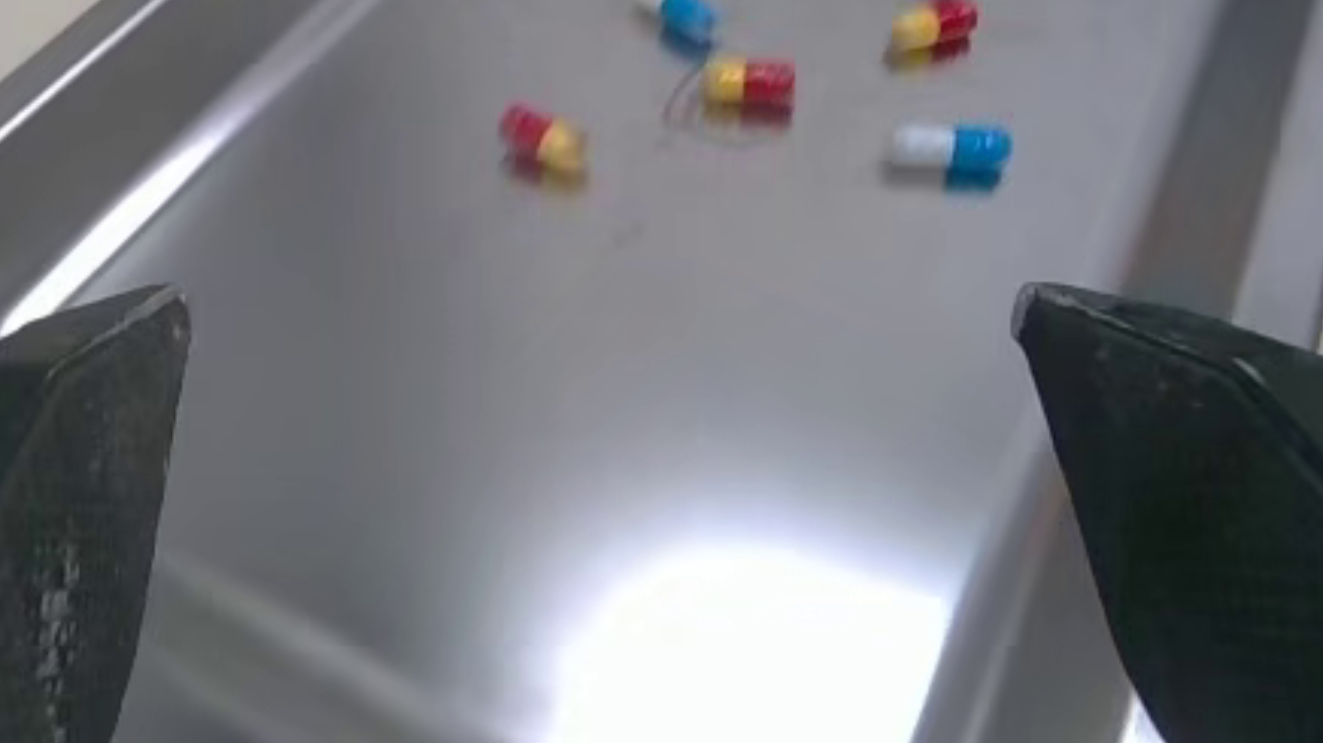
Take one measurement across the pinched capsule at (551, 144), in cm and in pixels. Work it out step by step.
True span ≈ 1.6 cm
Opposite edges: (502, 128), (582, 155)
Apparent span = √((582 − 502)² + (155 − 128)²) = 84 px
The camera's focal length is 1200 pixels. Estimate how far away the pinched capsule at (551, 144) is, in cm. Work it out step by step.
Distance = focal length × true span / apparent span = 1200 × 1.6 / 84 = 22.9 cm
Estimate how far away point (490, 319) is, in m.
0.203
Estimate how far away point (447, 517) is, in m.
0.178
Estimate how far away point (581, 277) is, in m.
0.208
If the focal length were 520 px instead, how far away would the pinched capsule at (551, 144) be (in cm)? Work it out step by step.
Distance = focal length × true span / apparent span = 520 × 1.6 / 84 = 9.9 cm
